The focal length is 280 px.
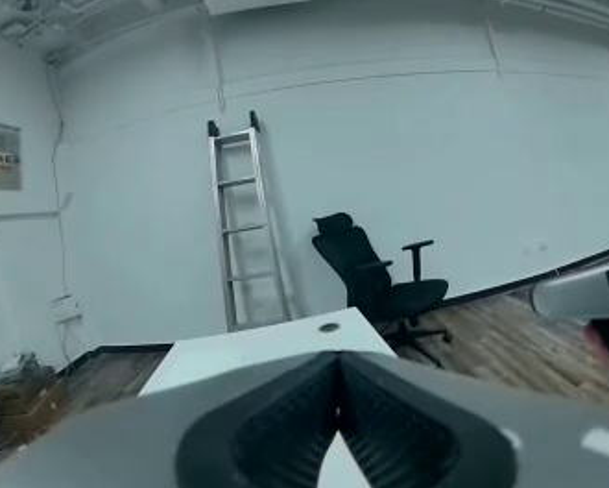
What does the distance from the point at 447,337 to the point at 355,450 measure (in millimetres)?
1921

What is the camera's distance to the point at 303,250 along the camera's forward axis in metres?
2.140

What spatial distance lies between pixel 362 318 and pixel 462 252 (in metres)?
1.763

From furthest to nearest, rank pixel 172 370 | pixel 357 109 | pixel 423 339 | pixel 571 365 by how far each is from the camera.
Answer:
pixel 357 109 → pixel 423 339 → pixel 571 365 → pixel 172 370

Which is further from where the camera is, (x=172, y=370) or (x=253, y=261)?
(x=253, y=261)

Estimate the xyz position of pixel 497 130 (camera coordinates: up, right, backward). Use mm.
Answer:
(970, 1653, -1935)

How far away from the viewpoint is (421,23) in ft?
6.000

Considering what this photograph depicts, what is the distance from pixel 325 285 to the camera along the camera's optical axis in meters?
2.178

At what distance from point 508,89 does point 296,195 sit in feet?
7.024

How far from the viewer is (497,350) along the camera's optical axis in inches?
56.12

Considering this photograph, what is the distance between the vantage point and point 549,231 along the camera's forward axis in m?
2.046

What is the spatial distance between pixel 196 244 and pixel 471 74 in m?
2.719

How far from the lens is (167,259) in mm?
2179

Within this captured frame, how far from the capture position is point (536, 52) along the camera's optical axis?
1.796 metres

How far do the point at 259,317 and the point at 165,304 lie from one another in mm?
811

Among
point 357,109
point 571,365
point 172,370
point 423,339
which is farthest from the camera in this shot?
point 357,109

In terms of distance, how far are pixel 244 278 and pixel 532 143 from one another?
2730 mm

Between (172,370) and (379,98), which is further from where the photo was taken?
(379,98)

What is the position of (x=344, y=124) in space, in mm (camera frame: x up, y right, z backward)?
(916, 294, -1994)

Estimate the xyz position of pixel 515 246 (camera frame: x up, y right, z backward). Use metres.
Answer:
(-0.054, 1.884, -2.080)

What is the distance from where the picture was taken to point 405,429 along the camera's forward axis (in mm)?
72

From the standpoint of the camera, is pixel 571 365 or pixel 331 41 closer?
pixel 571 365

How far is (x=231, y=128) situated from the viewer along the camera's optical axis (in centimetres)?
202.7
